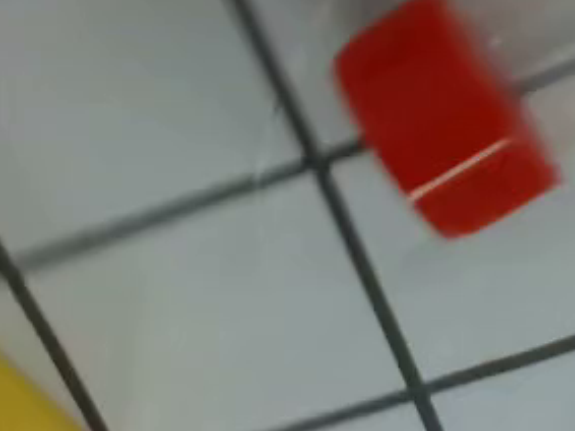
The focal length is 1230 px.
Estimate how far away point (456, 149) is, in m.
0.15
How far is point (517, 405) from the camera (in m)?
0.20
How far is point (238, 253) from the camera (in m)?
0.19
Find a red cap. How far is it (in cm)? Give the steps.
Location: (443, 112)
Opposite edges: (374, 23), (504, 214)
Apparent span = sqrt((504 - 374)**2 + (214 - 23)**2) = 231 px
Physical span ~ 3.0 cm
Depth = focal length * physical span / apparent span = 1230 * 3.0 / 231 = 16.0 cm
